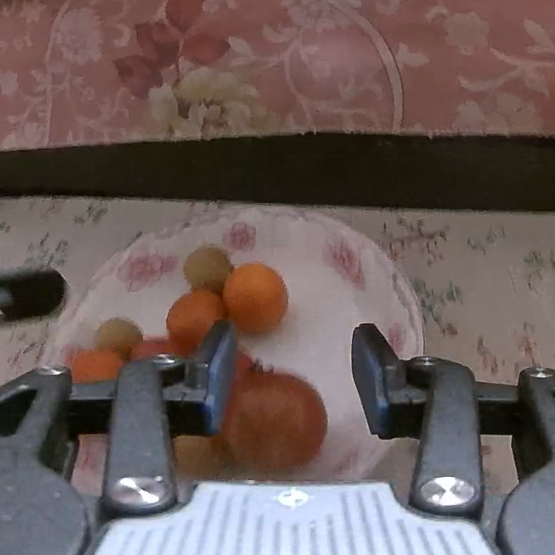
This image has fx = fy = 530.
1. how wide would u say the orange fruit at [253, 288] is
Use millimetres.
The width across the orange fruit at [253, 288] works out to 31 millimeters.
